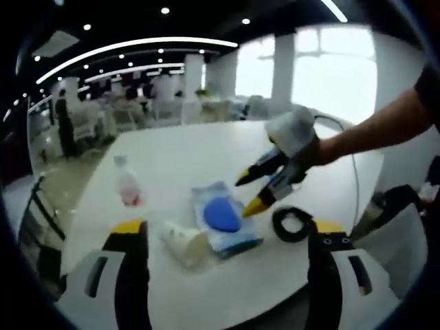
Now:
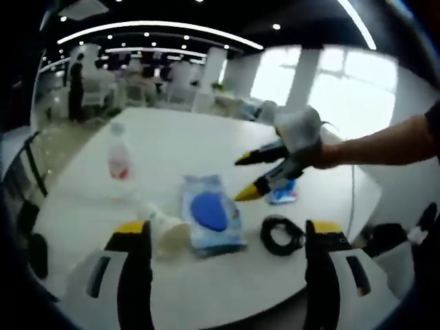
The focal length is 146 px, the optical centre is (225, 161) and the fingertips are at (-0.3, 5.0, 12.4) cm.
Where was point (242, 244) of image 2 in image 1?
[258, 239]
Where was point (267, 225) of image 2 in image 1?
[277, 217]
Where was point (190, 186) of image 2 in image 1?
[199, 197]
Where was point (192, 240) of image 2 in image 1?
[211, 245]
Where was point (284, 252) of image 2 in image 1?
[297, 238]
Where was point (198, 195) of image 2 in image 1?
[208, 203]
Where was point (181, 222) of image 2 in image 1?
[198, 231]
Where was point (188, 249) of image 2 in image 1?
[210, 253]
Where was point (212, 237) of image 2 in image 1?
[229, 238]
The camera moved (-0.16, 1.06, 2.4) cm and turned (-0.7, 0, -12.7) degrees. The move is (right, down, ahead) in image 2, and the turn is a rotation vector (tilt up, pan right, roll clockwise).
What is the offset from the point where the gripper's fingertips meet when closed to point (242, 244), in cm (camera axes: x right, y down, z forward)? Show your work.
In image 1: (258, 239)
Lens distortion: too large to triangulate
Depth by eye ≈ 25.8 cm
Right of the camera ≈ 3.4 cm
Down from the camera ≈ 16.6 cm
Offset = (right, down, depth) - fingertips = (3.4, 16.6, 25.8) - (-0.3, 5.0, 12.4) = (3.7, 11.6, 13.4) cm
If I closed now, would that point be between the fingertips? no
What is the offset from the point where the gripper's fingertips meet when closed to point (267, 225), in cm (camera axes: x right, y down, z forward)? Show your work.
In image 1: (277, 217)
Lens distortion: small
Corrected for the turn = (277, 217) rotated by (0.7, 0, 12.7) degrees = (263, 225)
Shift in x = 263 - 267 = -4 px, too small to triangulate
Depth by eye ≈ 30.0 cm
Right of the camera ≈ 9.3 cm
Down from the camera ≈ 14.6 cm
Offset = (right, down, depth) - fingertips = (9.3, 14.6, 30.0) - (-0.3, 5.0, 12.4) = (9.6, 9.6, 17.6) cm
If I closed now, would that point be between the fingertips? no
